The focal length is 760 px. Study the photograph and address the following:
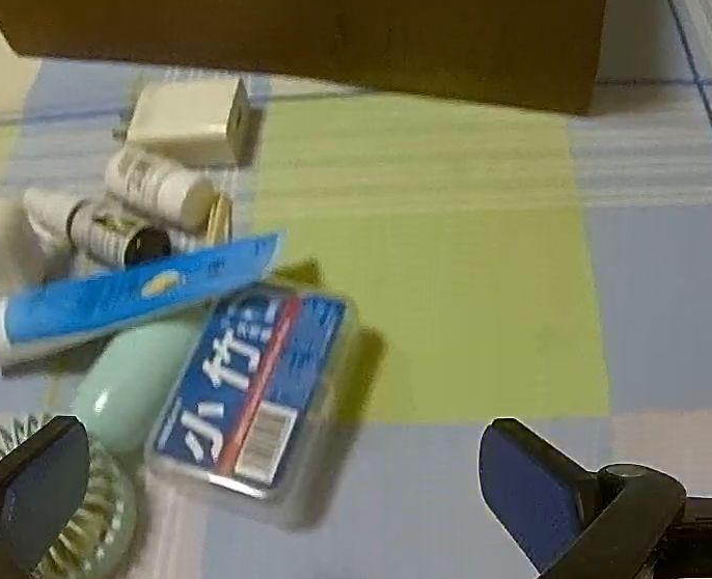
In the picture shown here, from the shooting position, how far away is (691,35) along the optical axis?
14.90 inches

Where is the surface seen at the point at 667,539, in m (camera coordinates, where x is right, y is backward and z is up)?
(0.038, -0.085, -0.030)

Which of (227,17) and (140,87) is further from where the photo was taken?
(140,87)

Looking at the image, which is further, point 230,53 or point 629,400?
point 230,53

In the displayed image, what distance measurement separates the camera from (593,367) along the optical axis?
0.290 metres

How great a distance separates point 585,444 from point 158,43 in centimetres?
29.4

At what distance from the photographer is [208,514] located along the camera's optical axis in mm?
275

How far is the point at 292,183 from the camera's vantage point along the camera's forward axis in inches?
14.02

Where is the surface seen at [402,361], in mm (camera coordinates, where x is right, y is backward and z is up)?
(18, -301, -28)

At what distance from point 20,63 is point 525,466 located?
424mm

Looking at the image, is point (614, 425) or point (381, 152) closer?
point (614, 425)

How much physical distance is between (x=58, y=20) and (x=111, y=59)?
0.128 ft

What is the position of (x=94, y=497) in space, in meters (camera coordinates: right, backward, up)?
(-0.089, -0.252, -0.073)

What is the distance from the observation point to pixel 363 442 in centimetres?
28.5

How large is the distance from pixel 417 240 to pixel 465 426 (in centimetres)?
8.8

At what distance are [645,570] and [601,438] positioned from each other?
208 millimetres

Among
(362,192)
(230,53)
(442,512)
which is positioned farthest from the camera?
(230,53)

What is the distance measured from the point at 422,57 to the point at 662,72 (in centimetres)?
12.8

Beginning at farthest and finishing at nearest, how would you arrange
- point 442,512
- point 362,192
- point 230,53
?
point 230,53 → point 362,192 → point 442,512

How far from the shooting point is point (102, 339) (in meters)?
0.319

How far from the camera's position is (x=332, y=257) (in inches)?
13.07

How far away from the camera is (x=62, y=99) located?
40.7cm

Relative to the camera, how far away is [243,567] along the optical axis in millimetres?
263
